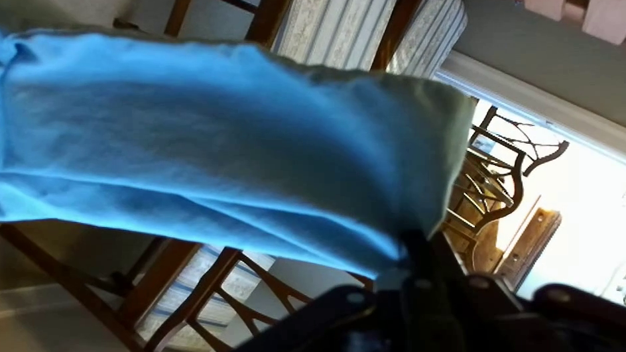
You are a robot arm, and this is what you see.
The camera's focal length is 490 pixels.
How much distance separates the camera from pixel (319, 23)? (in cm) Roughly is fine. 107cm
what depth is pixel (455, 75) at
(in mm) 1846mm
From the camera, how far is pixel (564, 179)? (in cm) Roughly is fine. 302cm
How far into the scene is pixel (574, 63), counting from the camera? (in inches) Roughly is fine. 65in
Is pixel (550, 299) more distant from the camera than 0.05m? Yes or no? yes
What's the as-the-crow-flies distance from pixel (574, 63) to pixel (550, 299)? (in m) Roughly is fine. 1.81m
